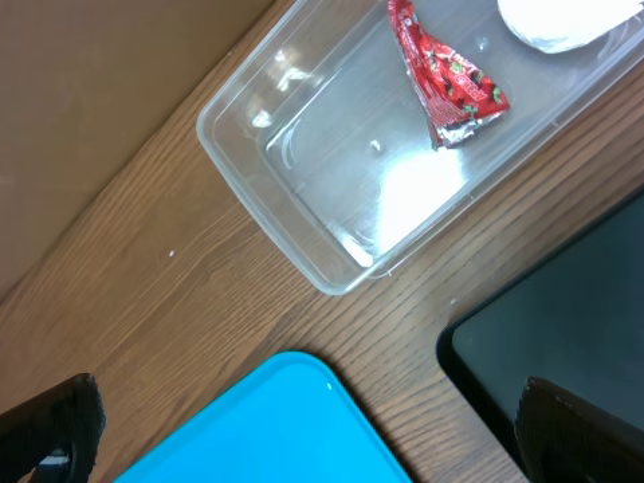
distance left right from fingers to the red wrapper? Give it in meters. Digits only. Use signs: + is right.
+0.124
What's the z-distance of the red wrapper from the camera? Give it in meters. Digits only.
0.349
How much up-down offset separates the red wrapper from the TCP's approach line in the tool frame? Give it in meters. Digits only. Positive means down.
-0.028
